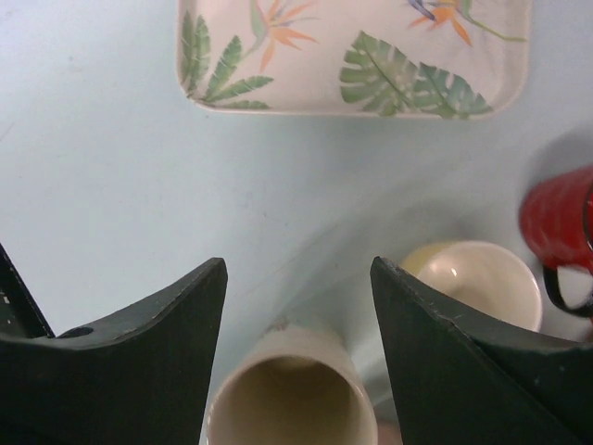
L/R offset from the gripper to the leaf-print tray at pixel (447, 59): Right 133 mm.
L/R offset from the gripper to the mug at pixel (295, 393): Left 4 mm.
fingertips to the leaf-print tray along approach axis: 237 mm.
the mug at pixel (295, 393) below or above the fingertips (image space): Below.
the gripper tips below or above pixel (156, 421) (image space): Above.
